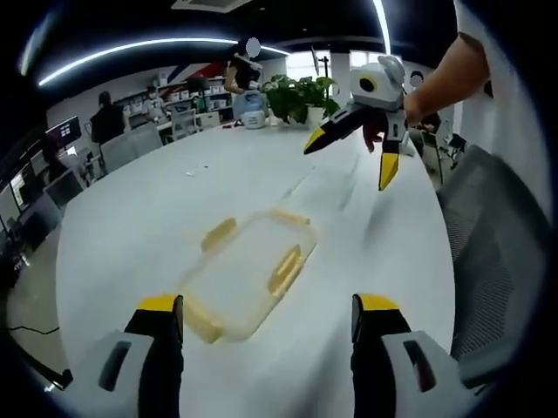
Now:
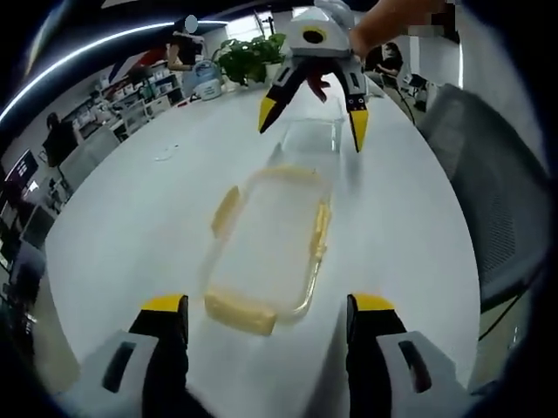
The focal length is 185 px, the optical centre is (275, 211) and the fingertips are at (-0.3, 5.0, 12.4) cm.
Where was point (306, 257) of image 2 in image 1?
[265, 292]
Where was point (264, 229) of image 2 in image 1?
[244, 260]
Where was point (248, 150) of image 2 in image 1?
[265, 187]
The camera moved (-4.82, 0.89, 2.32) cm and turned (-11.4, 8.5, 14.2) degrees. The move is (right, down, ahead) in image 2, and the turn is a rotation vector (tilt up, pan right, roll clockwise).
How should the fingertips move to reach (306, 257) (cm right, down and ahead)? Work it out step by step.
Match in image 1: (265, 292)
Lens distortion: small
Without the rotation = (265, 292) rotated by (11.4, -8.5, -14.2) degrees = (254, 255)
Parallax in x = 254 - 306 = -52 px
Pixels from centre = 254 - 275 = -21 px
Depth = (focal length · move right - pixels from centre · move ahead) / parallax = (185 · (-4.82) - (-21) · 2.32) / (-52) = (-891.7 - (-48.72)) / (-52) = -842.98 / (-52) = 16.2 cm
Right of the camera ≈ 2.8 cm
Down from the camera ≈ 4.2 cm
Offset = (right, down, depth) - fingertips = (2.8, 4.2, 16.2) - (-0.3, 5.0, 12.4) = (3.1, -0.8, 3.8) cm
Between the fingers? no
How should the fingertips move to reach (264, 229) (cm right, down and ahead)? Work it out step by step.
Match in image 1: (244, 260)
Lens distortion: small
Without the rotation = (244, 260) rotated by (11.4, -8.5, -14.2) degrees = (225, 233)
Parallax in x = 225 - 264 = -39 px
Pixels from centre = 225 - 275 = -50 px
Depth = (focal length · move right - pixels from centre · move ahead) / parallax = (185 · (-4.82) - (-50) · 2.32) / (-39) = (-891.7 - (-116)) / (-39) = -775.7 / (-39) = 19.9 cm
Right of the camera = (x - centre x) · depth / focal length = (264 - 275) · 19.9 / 185 = -1.2 cm
Down from the camera = (y - centre y) · depth / focal length = (229 - 211) · 19.9 / 185 = 1.9 cm
Offset = (right, down, depth) - fingertips = (-1.2, 1.9, 19.9) - (-0.3, 5.0, 12.4) = (-0.9, -3.1, 7.5) cm
Between the fingers? no
